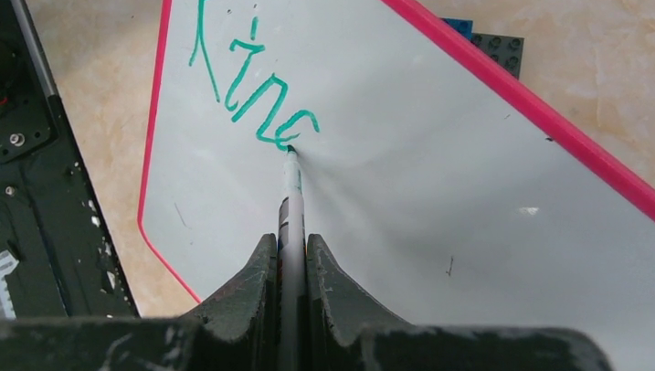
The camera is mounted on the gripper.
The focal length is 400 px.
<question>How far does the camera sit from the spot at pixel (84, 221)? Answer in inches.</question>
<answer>15.1 in.</answer>
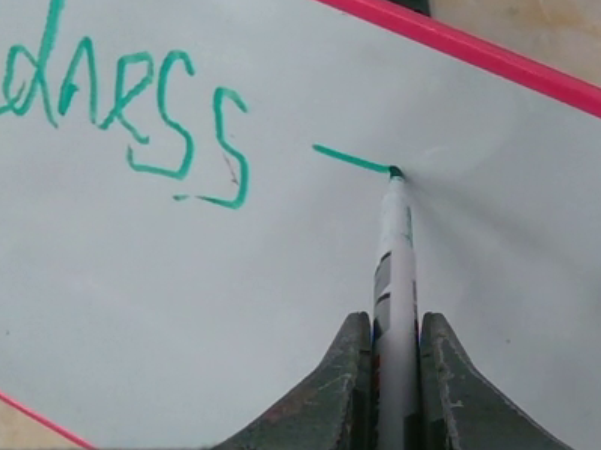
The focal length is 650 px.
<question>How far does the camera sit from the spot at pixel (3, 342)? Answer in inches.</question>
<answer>14.6 in.</answer>
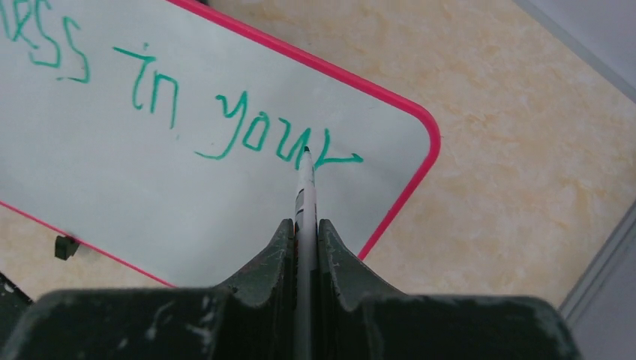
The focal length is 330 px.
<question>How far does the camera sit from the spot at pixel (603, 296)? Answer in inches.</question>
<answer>16.2 in.</answer>
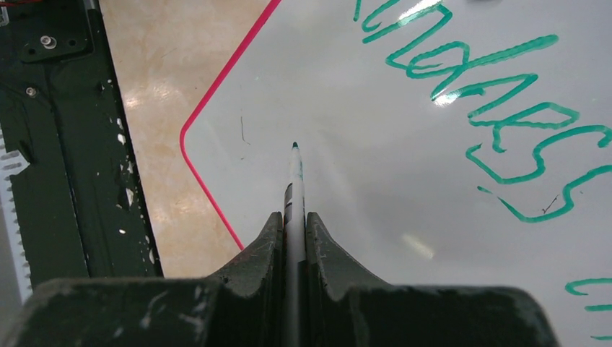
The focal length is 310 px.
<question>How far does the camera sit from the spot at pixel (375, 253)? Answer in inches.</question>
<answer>8.3 in.</answer>
